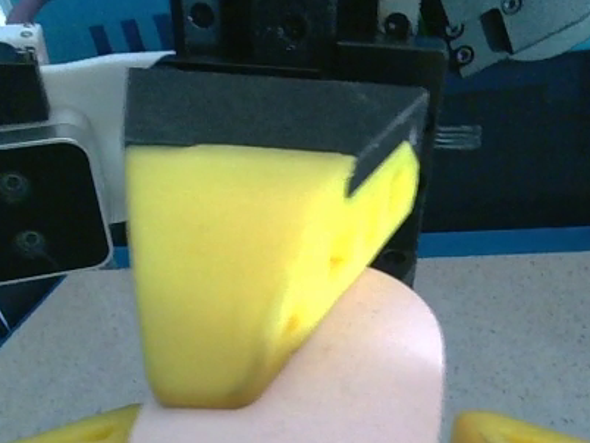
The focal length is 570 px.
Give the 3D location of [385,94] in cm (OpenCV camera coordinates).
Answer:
(1.6, -2.2, 9.8)

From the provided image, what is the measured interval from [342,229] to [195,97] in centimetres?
3.3

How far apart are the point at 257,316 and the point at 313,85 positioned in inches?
1.78

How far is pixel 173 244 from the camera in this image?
0.077 meters

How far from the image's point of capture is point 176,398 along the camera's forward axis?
0.074m

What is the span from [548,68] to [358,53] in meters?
0.532

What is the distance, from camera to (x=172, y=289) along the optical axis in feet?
0.248

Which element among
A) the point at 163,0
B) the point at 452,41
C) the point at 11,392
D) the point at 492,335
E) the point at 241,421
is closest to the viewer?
the point at 241,421

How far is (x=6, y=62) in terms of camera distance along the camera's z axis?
0.138 m

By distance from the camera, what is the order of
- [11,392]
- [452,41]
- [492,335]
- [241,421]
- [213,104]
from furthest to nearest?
[11,392] > [492,335] > [452,41] > [213,104] > [241,421]

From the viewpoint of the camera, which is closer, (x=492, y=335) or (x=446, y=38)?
(x=446, y=38)

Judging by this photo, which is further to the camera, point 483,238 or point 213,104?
point 483,238

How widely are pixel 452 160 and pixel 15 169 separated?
22.54 inches

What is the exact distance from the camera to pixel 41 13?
2.243 feet

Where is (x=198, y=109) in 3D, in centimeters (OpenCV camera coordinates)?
(-1.5, -1.8, 9.1)

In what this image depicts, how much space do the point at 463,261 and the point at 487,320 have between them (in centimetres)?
10.3

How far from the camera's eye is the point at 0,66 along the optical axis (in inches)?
5.40

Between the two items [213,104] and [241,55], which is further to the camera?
[241,55]

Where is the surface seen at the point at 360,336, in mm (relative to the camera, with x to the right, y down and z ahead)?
(9, 17, 82)

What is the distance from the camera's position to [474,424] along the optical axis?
77 millimetres

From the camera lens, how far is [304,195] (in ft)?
0.250

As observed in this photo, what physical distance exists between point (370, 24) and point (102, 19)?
0.619 m

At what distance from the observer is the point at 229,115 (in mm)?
89
